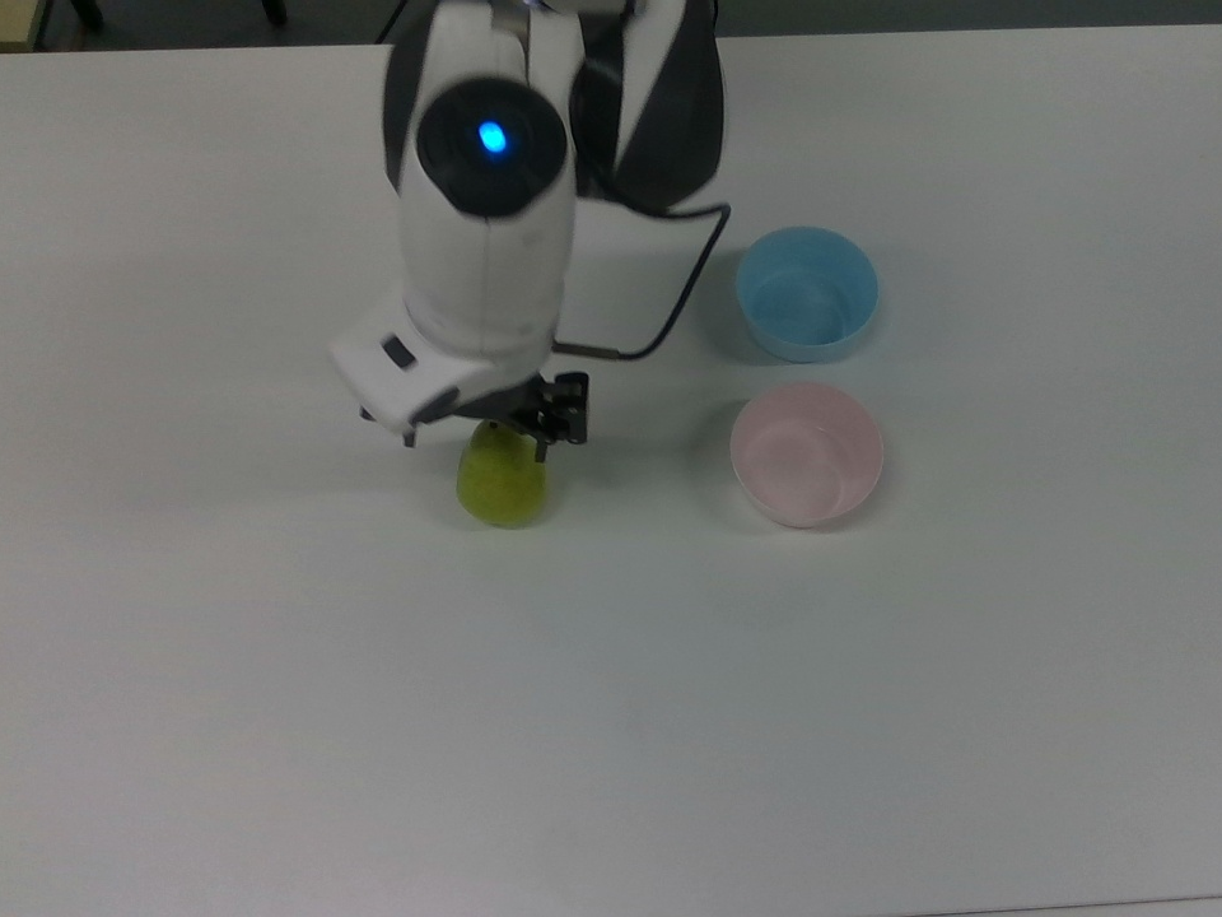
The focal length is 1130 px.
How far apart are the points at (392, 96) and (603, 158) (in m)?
0.111
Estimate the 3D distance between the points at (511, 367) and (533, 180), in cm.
14.7
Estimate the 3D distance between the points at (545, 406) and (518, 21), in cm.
27.8
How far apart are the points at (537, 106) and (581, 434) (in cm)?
29.4
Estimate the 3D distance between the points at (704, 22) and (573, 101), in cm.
8.7
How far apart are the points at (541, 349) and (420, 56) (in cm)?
16.8
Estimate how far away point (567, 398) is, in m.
0.744
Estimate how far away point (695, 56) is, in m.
0.591
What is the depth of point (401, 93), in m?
0.571
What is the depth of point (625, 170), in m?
0.604
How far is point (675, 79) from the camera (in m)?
0.587
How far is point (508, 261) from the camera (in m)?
0.538
